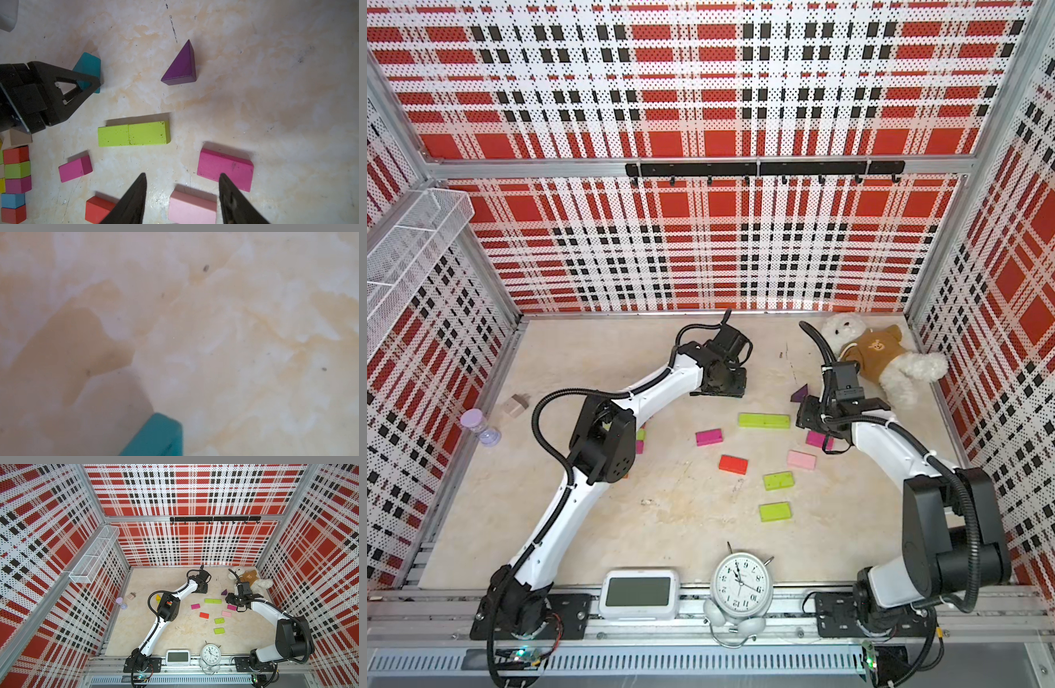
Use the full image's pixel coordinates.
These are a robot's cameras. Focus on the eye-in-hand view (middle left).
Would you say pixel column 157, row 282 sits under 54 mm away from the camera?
No.

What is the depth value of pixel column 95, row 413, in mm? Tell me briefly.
The depth of pixel column 95, row 413 is 91 mm.

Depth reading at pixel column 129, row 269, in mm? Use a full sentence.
Measured from the camera, pixel column 129, row 269 is 101 mm away.

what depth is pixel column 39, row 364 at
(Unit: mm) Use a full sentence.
The image puts pixel column 39, row 364 at a depth of 86 mm.

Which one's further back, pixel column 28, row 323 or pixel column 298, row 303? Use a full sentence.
Comparing pixel column 28, row 323 with pixel column 298, row 303, the object at greater depth is pixel column 298, row 303.

